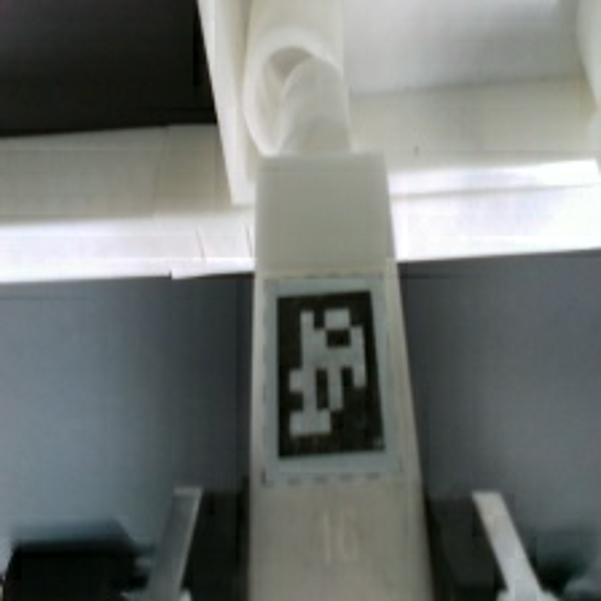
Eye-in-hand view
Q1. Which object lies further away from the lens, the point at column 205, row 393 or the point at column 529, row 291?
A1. point at column 205, row 393

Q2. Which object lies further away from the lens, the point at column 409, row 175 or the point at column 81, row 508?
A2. point at column 81, row 508

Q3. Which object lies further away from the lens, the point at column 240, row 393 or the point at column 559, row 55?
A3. point at column 240, row 393

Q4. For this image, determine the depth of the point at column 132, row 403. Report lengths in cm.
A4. 29.7

